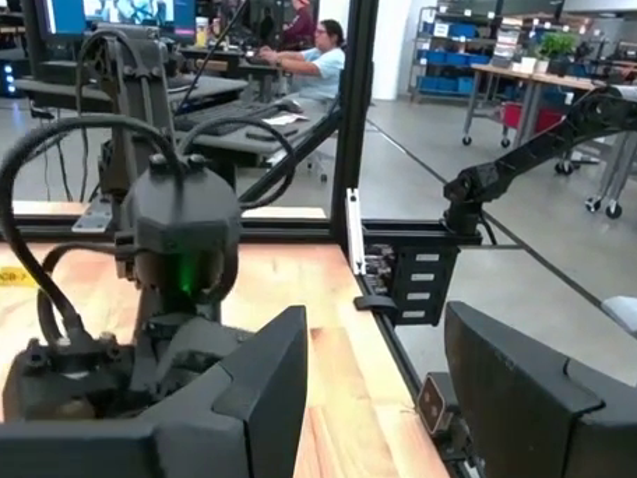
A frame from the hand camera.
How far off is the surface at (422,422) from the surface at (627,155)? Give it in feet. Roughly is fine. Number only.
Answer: 13
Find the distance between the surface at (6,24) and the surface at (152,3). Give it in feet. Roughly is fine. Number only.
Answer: 17
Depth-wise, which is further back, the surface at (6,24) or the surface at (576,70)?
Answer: surface at (6,24)
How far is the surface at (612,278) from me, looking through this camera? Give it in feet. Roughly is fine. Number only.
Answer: 9
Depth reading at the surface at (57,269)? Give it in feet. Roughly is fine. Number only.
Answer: 2
